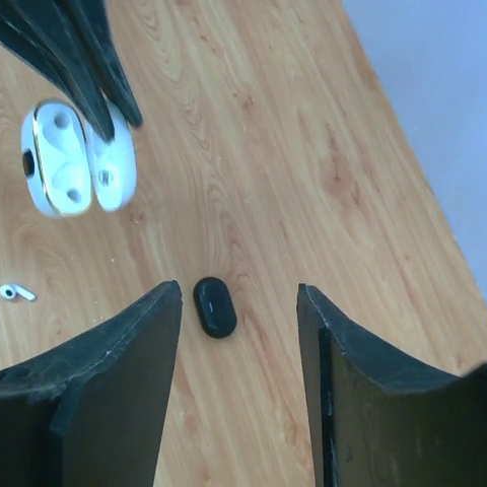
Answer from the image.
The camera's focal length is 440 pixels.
Ignoring sideways offset, the charging case at (78, 166) is ahead of the fingertips along the tool axis by 3 inches.
The lateral shift required before the jaws line up with the charging case at (78, 166) is 3 inches to the left.
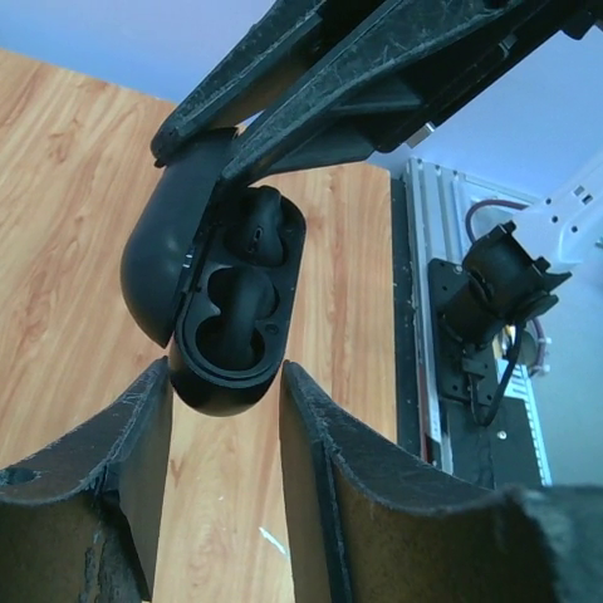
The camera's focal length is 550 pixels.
Ignoring sideways offset, the thin white fleck at (270, 539) is ahead of the fingertips along the tool axis by 2 inches.
